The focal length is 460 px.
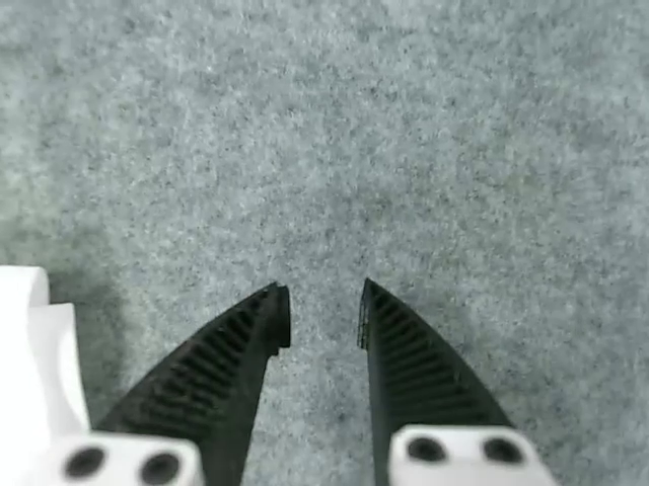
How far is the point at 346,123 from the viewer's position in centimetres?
14.2

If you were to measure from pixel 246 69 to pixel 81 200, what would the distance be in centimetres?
6.3

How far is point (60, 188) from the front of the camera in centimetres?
13.6

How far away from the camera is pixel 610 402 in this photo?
0.501ft

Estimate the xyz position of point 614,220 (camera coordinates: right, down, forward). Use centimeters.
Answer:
(9.5, -0.5, 14.8)

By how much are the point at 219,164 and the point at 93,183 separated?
3.7 cm

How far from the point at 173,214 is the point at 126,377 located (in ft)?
0.171

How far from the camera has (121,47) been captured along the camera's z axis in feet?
0.444

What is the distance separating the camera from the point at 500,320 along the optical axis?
0.148m

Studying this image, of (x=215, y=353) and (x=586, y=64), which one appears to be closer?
(x=215, y=353)

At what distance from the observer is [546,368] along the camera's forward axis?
0.493 ft

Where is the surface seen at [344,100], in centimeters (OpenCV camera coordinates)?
(0.8, -4.1, 14.1)

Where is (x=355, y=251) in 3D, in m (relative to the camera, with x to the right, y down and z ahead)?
(0.011, 0.005, 0.144)

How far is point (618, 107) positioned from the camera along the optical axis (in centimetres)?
14.6

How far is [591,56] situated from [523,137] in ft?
0.107

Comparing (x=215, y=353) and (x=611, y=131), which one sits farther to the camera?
(x=611, y=131)

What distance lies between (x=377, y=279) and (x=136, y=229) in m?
0.075

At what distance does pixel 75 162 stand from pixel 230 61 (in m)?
0.055

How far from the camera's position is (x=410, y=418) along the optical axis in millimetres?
82

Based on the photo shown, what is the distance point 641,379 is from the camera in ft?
0.501

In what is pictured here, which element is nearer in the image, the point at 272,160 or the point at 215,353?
the point at 215,353
